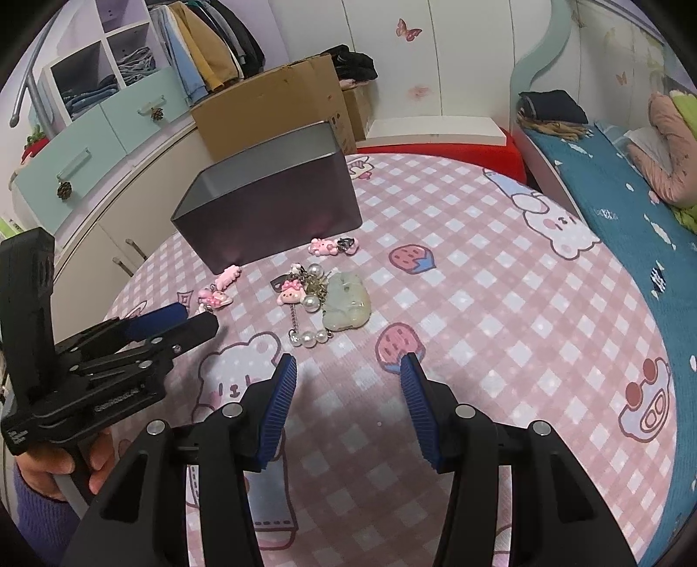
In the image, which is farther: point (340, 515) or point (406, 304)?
point (406, 304)

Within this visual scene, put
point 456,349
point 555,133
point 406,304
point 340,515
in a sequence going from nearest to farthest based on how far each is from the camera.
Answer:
point 340,515
point 456,349
point 406,304
point 555,133

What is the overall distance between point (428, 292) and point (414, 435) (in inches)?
3.36

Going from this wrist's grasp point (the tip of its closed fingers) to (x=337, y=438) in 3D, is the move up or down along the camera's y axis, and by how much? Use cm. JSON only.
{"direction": "down", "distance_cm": 3.8}

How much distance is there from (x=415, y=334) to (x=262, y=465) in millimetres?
109

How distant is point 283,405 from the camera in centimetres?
9.5

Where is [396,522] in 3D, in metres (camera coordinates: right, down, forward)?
(0.022, 0.107, 0.090)

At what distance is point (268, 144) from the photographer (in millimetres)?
225

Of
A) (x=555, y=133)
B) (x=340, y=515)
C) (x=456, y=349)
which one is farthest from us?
(x=555, y=133)

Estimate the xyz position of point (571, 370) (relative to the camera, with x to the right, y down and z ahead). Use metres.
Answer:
(0.123, 0.044, 0.107)

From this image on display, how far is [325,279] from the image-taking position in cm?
17.9

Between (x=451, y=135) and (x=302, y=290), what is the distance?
1139 millimetres

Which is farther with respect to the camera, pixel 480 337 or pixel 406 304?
pixel 406 304

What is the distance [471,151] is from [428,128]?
0.24 meters

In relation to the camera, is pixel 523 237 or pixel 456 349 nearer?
pixel 456 349

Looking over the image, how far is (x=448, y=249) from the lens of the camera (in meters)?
0.18

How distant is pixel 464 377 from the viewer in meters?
0.13

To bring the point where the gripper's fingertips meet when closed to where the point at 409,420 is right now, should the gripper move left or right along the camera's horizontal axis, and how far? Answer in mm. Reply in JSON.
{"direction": "right", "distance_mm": 28}

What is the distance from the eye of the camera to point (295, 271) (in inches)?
7.45

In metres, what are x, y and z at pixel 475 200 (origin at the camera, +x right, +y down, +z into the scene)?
(0.107, -0.079, 0.203)

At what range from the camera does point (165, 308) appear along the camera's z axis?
0.18m

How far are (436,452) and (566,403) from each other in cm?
9.7

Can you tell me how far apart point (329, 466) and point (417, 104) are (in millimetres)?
1509

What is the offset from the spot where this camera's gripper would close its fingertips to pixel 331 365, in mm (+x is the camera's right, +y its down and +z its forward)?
(-11, 5, 20)

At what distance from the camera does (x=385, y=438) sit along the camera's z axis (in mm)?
118

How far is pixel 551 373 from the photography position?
0.11 metres

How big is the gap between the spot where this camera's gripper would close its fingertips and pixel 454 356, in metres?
0.06
